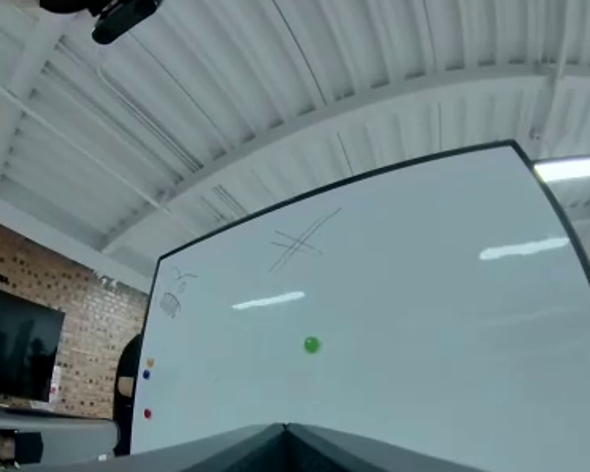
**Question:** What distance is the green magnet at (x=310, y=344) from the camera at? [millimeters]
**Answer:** 436

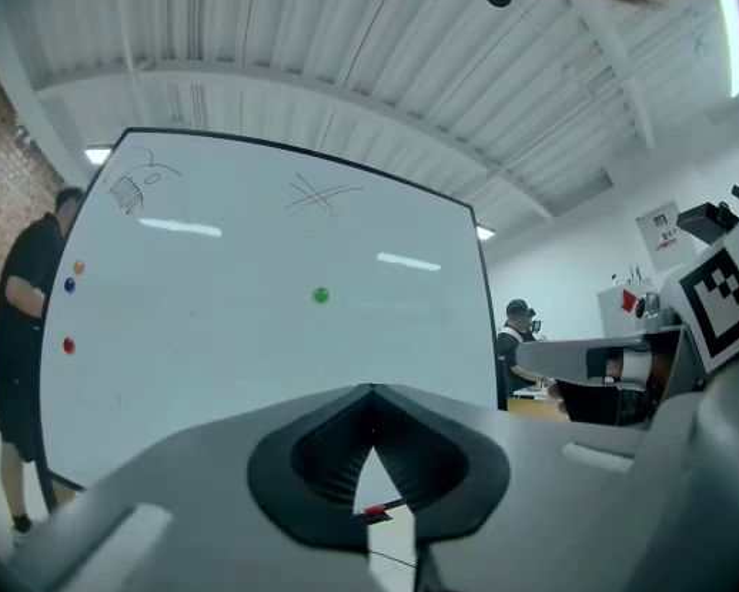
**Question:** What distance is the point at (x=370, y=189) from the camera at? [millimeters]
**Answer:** 588

